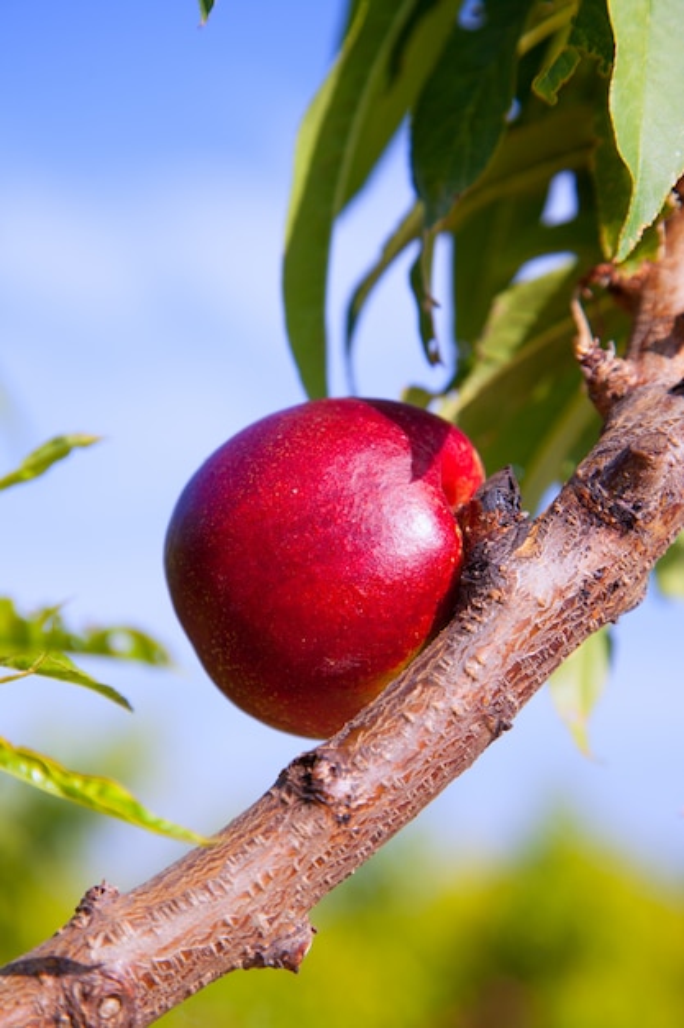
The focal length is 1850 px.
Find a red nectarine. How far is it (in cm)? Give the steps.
Position in the image: (320, 554)
Edge pixels: (232, 698), (412, 409)
Size in pixels = sqrt((412 - 232)**2 + (698 - 409)**2) = 340 px
Real size ~ 6.5 cm
Depth = focal length * real size / size in pixels = 1850 * 6.5 / 340 = 35.4 cm
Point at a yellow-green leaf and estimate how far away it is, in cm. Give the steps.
Position in the image: (581, 685)
Edge pixels: (573, 738), (596, 633)
Size in pixels = sqrt((596 - 573)**2 + (738 - 633)**2) = 107 px
Real size ~ 2.5 cm
Depth = focal length * real size / size in pixels = 1850 * 2.5 / 107 = 43.2 cm
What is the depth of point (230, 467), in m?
0.362
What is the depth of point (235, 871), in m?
0.301
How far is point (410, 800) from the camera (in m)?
0.311
